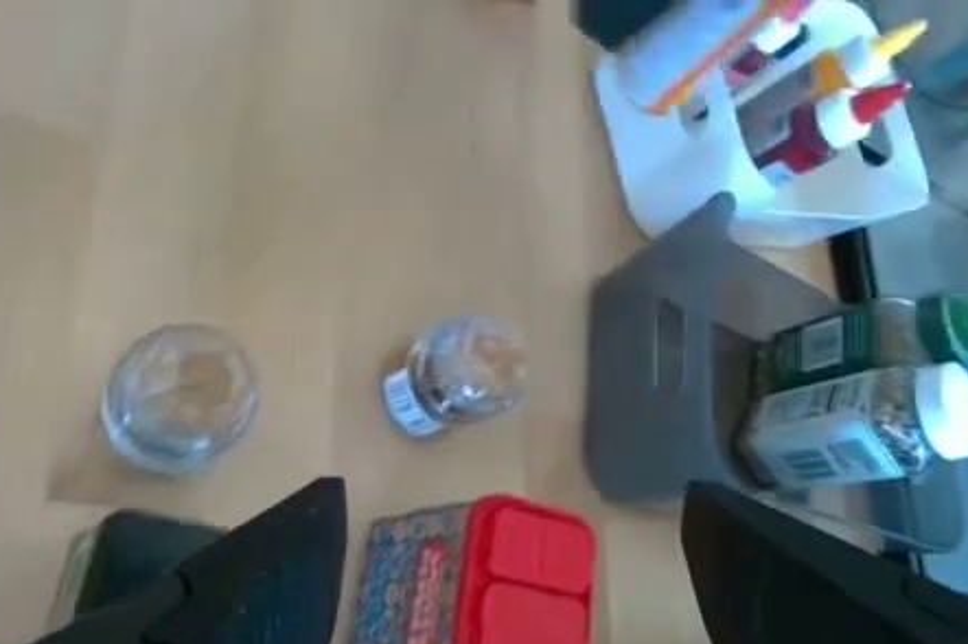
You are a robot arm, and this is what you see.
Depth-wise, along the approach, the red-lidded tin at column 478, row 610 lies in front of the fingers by 7 cm.
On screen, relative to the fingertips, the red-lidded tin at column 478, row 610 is lower.
